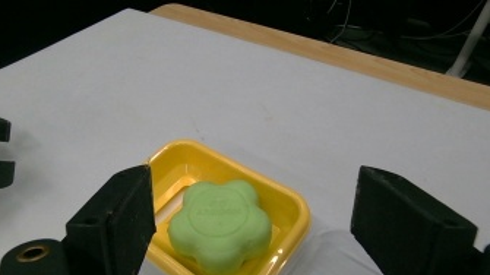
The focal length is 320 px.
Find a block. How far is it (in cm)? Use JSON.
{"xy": [221, 225], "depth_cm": 19.1}
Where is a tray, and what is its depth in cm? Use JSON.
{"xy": [287, 201], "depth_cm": 21.6}
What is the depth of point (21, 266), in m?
0.06
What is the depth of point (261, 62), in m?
0.39
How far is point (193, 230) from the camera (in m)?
0.19
